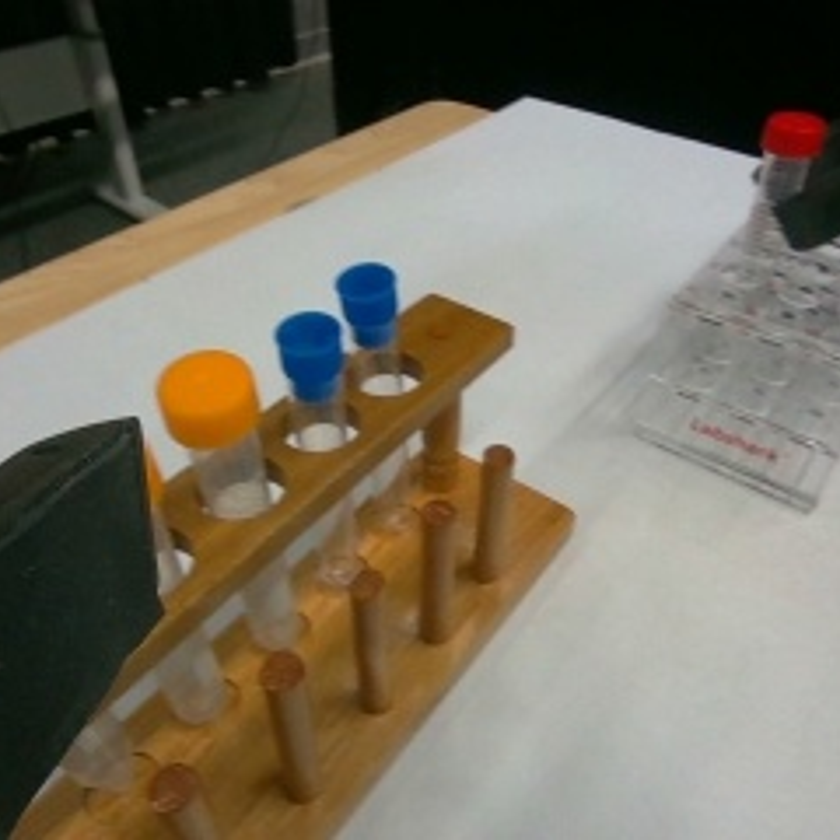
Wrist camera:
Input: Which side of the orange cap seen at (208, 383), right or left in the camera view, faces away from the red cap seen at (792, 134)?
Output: left
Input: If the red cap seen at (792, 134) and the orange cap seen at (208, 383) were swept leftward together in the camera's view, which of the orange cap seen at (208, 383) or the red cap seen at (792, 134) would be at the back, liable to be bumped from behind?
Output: the red cap
